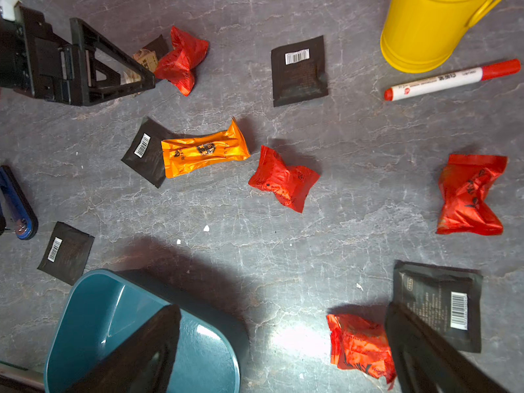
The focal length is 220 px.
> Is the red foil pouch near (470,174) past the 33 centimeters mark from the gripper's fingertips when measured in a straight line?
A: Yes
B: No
B
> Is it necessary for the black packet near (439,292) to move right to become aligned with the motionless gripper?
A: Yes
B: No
B
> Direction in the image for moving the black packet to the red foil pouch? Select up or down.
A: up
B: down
A
